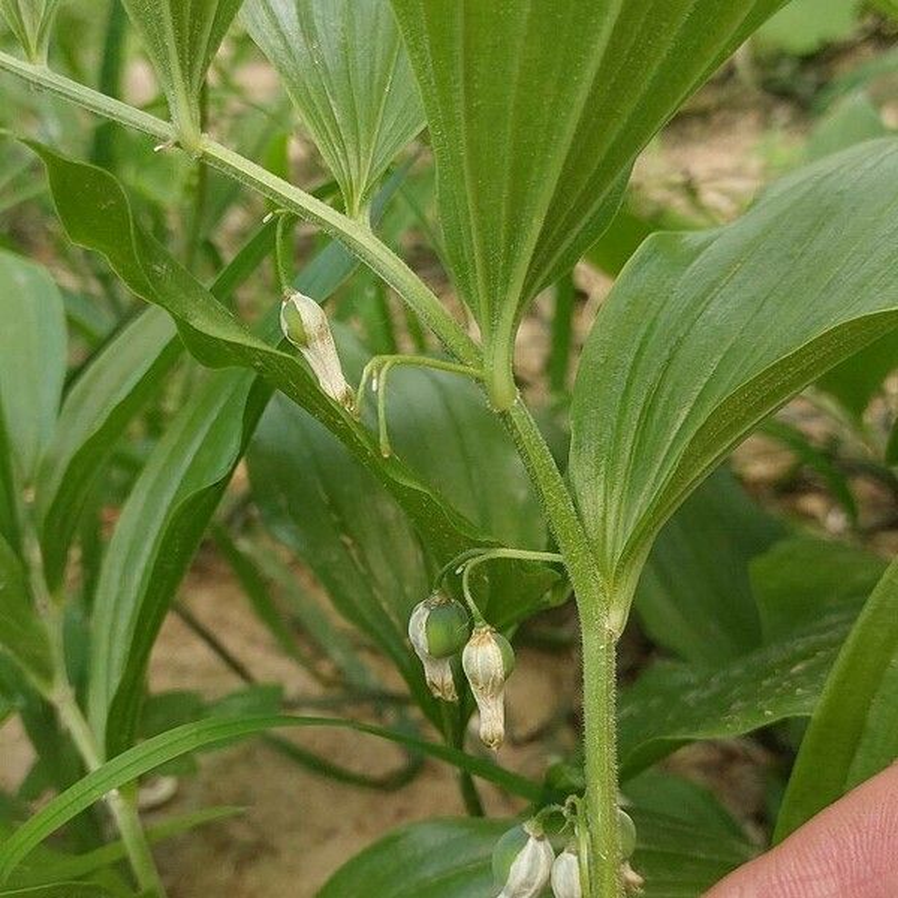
[request] the green plant stem seen at column 593, row 656, width
Measure in mm. Leave out the unit.
[reply] 3
[request] How distant is the green leaf seen at column 226, row 333 from the green plant stem seen at column 593, row 656, in mm? Leave out the unit.
[reply] 60
